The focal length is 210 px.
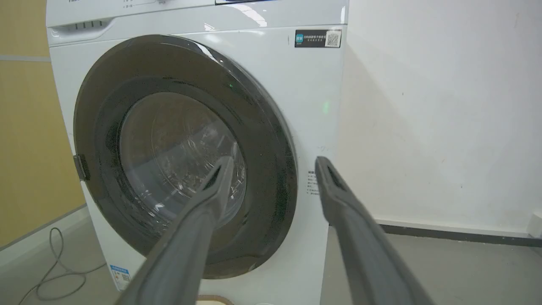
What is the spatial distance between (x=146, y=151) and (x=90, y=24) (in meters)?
0.266

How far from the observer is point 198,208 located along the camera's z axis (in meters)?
0.081

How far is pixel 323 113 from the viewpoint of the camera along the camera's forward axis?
12.98 inches

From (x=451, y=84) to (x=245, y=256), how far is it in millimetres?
841

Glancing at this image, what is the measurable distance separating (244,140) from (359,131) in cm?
59.6

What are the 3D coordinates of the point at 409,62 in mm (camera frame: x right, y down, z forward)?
(473, -299, 688)

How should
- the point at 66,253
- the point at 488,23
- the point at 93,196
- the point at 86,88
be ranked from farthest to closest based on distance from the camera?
1. the point at 66,253
2. the point at 488,23
3. the point at 93,196
4. the point at 86,88

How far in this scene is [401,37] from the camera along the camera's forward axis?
67.0 centimetres

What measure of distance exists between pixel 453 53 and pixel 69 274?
1545 mm

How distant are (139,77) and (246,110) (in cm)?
20.6

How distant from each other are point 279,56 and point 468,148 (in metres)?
0.842

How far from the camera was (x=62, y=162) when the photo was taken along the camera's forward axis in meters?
0.914

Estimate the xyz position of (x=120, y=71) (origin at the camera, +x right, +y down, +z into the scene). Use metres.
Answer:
(-0.260, -0.139, 0.356)

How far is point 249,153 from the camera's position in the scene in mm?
354

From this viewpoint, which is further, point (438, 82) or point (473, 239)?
point (473, 239)

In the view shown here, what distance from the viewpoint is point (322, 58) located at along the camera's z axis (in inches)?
12.04

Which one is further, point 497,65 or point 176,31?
point 497,65

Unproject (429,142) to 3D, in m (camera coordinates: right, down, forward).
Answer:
(0.593, -0.034, 0.758)

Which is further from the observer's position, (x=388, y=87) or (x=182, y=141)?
(x=388, y=87)

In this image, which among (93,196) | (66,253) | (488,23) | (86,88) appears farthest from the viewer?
(66,253)

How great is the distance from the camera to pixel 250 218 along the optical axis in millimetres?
392

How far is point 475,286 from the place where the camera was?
25.76 inches

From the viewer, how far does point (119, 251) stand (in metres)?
0.559
